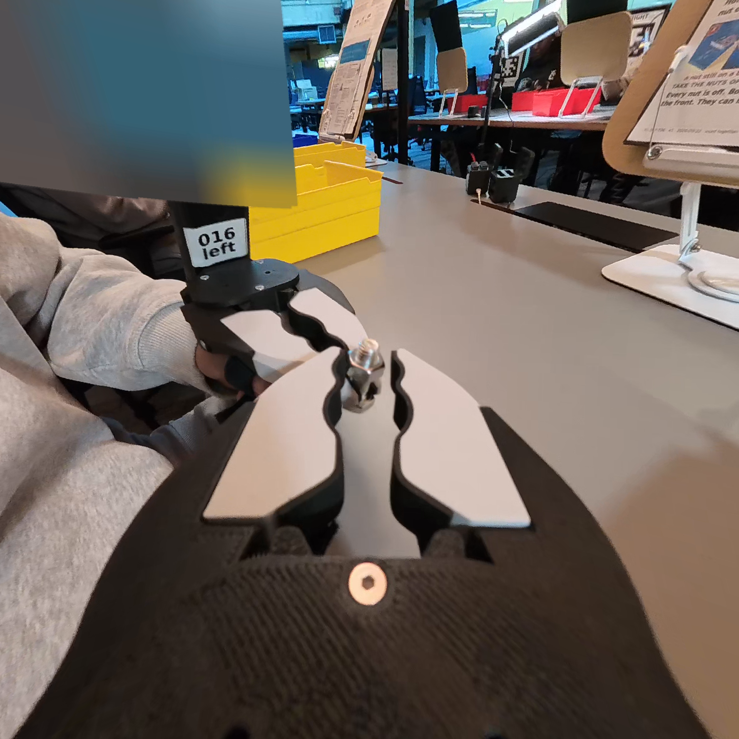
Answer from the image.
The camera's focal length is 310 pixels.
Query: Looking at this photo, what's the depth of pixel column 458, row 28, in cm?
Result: 203.1 centimeters
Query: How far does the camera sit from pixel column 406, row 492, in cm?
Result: 7.1 centimeters
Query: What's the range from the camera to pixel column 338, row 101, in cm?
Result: 116.5 centimeters
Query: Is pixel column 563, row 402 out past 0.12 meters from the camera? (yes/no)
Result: yes
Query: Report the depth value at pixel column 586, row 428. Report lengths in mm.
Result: 244 millimeters
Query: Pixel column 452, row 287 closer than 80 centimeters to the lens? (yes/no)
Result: yes
